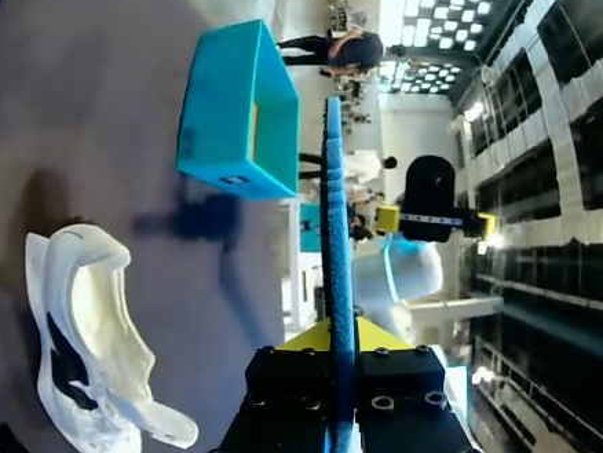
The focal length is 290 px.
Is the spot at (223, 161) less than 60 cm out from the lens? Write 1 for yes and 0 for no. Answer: 1
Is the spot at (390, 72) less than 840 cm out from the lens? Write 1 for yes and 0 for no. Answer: 1
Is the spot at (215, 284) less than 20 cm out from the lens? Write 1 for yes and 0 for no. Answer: 0
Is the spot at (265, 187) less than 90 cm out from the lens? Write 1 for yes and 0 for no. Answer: 1
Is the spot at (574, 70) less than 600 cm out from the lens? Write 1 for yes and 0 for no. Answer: 1
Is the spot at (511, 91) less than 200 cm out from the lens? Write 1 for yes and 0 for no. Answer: 0
